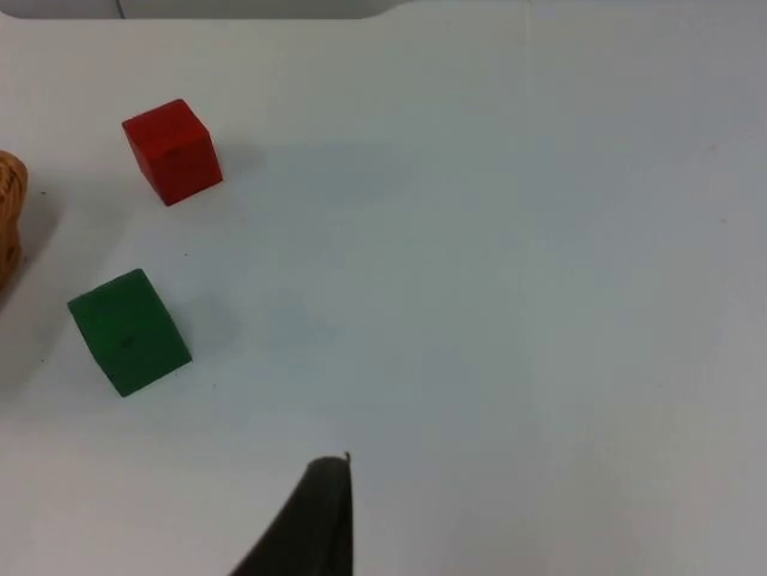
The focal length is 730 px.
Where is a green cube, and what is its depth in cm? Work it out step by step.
Location: (127, 333)
Opposite edges: (104, 285), (155, 380)
Span in pixels = √((155 - 104)² + (380 - 285)²) = 108 px
Real span ≈ 6.7 cm
Depth = focal length · real span / span in pixels = 730 · 6.7 / 108 = 45.3 cm
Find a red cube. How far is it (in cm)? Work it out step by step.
Location: (174, 149)
Opposite edges: (155, 108), (193, 193)
Span in pixels = √((193 - 155)² + (193 - 108)²) = 93 px
Real span ≈ 6.7 cm
Depth = focal length · real span / span in pixels = 730 · 6.7 / 93 = 52.6 cm
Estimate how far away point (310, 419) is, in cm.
45.0
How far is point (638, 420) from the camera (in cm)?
44.1
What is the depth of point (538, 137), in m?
0.59
